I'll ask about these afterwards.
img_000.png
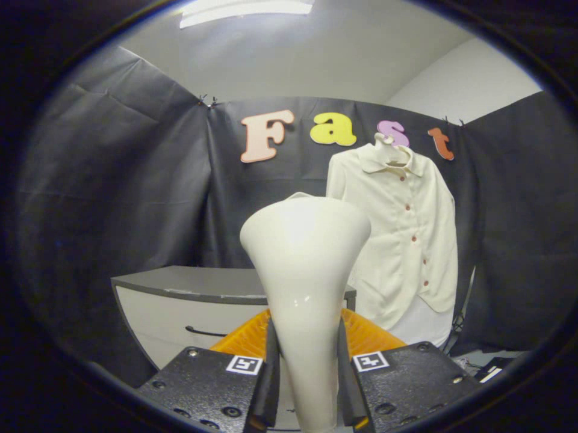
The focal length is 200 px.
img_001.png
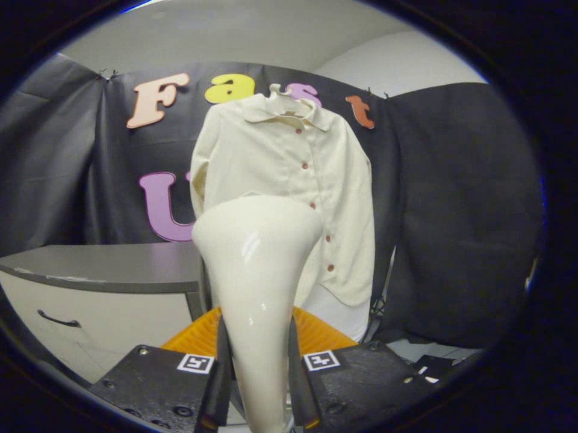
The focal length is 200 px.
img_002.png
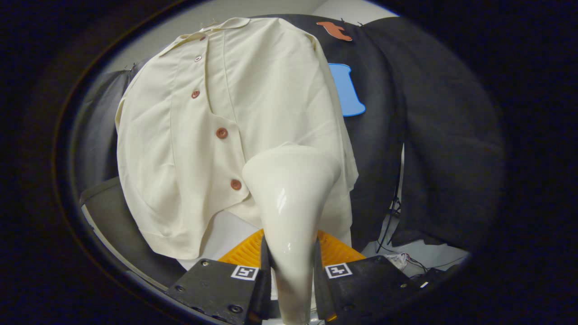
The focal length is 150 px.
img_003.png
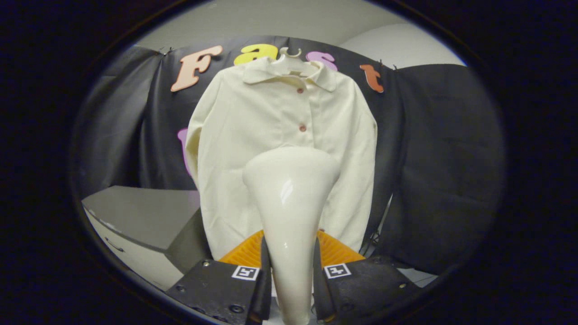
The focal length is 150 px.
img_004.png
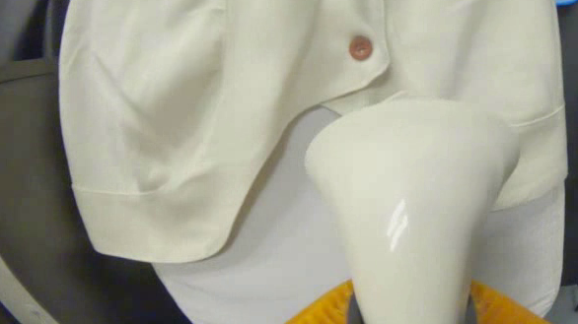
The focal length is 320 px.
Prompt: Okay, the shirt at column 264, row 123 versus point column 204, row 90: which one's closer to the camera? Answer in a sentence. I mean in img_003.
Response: The shirt at column 264, row 123 is nearer.

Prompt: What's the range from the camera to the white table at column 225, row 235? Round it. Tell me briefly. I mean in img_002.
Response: Close to 18 centimetres.

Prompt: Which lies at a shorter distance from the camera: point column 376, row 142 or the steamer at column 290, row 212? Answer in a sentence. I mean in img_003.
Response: That's the steamer at column 290, row 212.

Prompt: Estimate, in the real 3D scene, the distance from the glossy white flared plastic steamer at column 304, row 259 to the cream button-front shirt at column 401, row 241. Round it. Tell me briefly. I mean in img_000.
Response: Around 45 centimetres, point to point.

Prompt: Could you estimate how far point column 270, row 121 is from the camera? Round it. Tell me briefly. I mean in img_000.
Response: 87 centimetres, roughly.

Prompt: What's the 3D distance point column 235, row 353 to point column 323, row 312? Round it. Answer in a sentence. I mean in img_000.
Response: I get 6 centimetres.

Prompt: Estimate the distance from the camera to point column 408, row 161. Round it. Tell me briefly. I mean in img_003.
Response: 77 centimetres or so.

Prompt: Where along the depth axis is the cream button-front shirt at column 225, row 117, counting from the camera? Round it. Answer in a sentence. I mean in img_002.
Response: The depth is 17 centimetres.

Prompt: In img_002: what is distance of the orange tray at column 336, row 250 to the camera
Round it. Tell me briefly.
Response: Maybe 9 centimetres.

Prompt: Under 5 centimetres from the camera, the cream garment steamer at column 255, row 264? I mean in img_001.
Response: no

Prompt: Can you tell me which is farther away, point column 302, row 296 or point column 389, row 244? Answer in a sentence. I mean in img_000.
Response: The farther one is point column 389, row 244.

